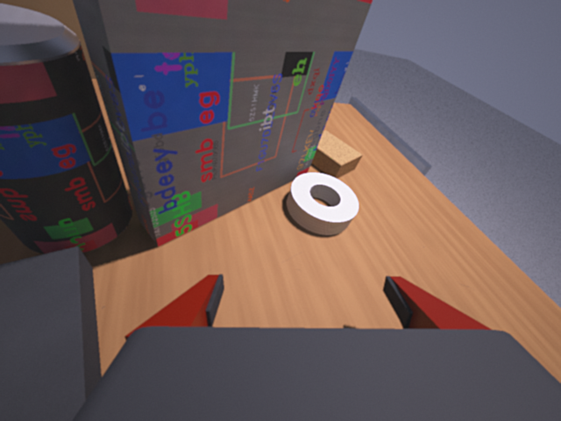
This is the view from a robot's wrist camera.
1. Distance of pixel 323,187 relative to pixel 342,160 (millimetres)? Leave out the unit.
52
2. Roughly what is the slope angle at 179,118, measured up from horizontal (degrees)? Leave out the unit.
90
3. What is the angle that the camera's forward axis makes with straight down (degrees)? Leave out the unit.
45
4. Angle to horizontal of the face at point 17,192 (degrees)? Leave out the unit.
90
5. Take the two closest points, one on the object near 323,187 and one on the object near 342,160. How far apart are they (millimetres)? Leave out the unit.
23
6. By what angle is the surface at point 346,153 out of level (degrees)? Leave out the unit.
0
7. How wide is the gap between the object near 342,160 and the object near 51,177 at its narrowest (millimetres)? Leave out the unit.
197
